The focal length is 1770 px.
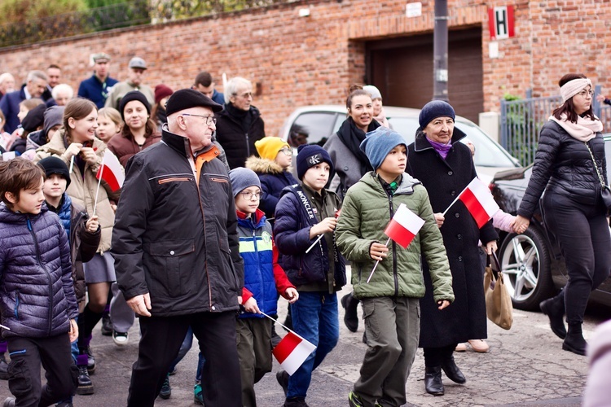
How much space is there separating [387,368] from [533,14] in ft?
67.8

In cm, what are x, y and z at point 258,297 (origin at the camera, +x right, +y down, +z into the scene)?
(-28, 57, 1072)

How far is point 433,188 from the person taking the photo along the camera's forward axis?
39.5 ft

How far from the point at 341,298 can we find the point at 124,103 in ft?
10.5

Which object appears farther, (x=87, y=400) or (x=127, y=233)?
(x=87, y=400)

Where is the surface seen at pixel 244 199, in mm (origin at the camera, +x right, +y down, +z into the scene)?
(-373, -28, 10887)

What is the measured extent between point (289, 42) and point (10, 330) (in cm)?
2757

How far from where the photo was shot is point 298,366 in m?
10.6

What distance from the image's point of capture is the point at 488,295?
12.3 metres

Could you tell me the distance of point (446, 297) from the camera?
10.5 meters

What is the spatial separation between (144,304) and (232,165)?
809 centimetres

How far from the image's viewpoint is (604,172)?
45.9 feet

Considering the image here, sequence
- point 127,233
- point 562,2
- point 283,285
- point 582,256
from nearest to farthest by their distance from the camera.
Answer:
point 127,233 < point 283,285 < point 582,256 < point 562,2

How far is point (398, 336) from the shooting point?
10.5 meters

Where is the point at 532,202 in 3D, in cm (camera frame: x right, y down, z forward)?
(178, -1, 1388)

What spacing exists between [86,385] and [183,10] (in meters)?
31.0

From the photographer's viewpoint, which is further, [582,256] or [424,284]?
[582,256]

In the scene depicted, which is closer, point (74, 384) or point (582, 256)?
point (74, 384)

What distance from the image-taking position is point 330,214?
461 inches

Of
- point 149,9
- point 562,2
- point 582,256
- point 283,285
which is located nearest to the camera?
point 283,285

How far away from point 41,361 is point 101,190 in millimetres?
3359

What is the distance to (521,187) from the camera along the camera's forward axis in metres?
17.2

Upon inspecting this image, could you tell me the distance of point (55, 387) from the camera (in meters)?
10.1
